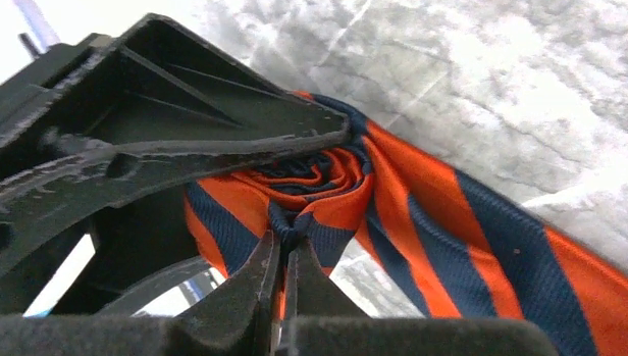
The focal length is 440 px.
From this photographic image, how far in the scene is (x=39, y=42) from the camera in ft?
2.076

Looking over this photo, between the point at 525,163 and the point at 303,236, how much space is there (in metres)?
0.066

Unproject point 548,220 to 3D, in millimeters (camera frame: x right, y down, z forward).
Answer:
(62, 11, 117)

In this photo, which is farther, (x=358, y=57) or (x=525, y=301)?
(x=358, y=57)

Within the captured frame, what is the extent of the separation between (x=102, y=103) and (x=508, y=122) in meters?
0.119

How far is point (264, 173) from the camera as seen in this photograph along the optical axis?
0.150m

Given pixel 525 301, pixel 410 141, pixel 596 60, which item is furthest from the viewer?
pixel 410 141

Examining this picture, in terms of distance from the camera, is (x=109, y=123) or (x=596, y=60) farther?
(x=109, y=123)

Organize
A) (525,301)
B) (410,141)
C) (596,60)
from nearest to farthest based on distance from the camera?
(596,60), (525,301), (410,141)

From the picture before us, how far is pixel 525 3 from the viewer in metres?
0.102

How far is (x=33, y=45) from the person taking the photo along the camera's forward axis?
1.947 feet

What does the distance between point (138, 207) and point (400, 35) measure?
121 millimetres

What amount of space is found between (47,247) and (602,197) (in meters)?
0.158

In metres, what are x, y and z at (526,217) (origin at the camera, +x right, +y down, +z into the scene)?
(0.057, 0.011, 0.119)

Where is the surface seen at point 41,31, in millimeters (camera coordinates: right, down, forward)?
(-390, -210, 623)

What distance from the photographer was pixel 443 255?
138 mm

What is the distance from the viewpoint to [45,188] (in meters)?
0.103

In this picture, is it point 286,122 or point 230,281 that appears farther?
point 286,122

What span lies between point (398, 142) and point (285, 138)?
36 mm

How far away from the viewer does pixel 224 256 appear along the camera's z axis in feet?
0.518

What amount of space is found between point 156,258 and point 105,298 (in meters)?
0.022

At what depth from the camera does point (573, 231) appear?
0.113 meters

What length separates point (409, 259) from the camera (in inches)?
5.95
